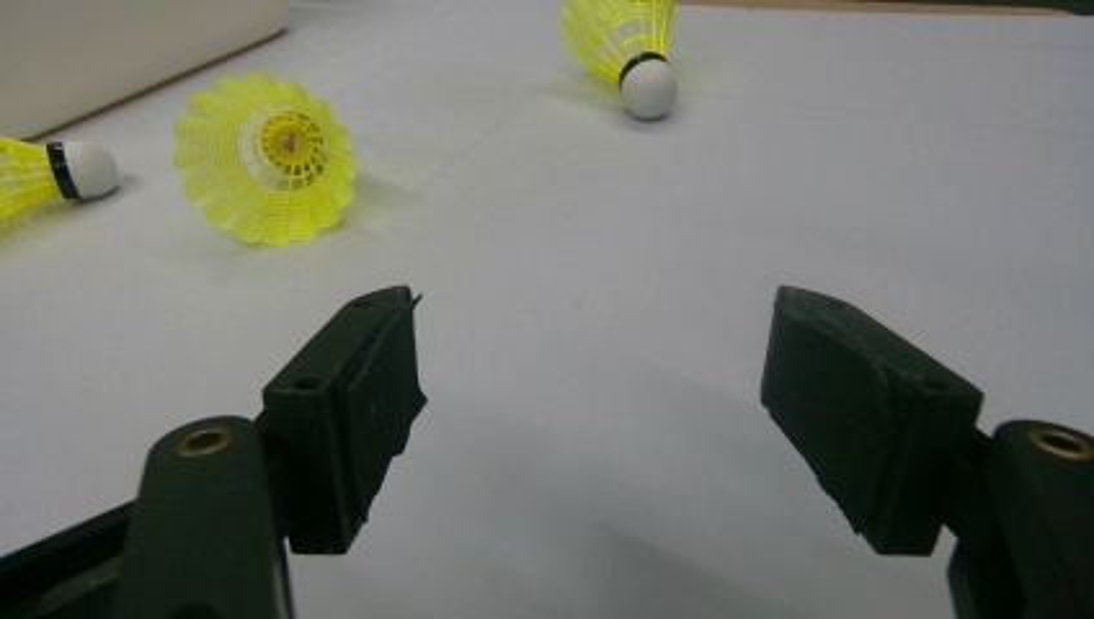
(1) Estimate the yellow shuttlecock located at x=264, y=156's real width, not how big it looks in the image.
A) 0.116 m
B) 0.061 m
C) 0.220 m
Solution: B
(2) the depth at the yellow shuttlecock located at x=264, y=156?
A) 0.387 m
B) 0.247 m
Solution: B
